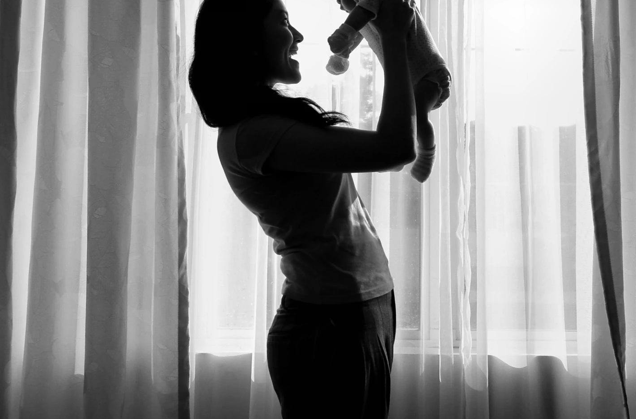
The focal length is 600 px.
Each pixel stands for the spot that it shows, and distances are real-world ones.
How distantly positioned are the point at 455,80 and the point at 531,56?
25 centimetres

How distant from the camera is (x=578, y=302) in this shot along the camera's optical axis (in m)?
1.80

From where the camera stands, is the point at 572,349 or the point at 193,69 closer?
the point at 193,69

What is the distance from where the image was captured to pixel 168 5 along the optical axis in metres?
1.62

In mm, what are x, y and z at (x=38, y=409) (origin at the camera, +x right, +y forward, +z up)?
(-776, 1692, -552)

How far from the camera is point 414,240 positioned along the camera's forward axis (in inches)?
69.8

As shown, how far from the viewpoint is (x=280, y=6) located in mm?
1065

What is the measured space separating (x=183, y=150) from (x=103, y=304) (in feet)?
1.56

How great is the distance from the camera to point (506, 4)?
175 cm

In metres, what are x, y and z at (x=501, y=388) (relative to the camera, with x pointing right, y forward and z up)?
(0.53, 1.79, -0.51)

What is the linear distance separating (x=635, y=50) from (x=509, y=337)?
91 cm

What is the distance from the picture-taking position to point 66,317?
1694mm

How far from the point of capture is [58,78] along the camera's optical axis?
1651 mm

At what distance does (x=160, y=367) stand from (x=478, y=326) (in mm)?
895

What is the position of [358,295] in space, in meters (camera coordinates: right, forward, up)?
(0.07, 1.04, -0.14)

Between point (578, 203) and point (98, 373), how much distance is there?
1.44 meters

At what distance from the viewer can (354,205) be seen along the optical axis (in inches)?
43.9

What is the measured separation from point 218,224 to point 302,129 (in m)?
0.85

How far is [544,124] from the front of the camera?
1.77m

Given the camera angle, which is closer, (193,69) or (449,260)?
(193,69)

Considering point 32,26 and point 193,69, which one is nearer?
point 193,69
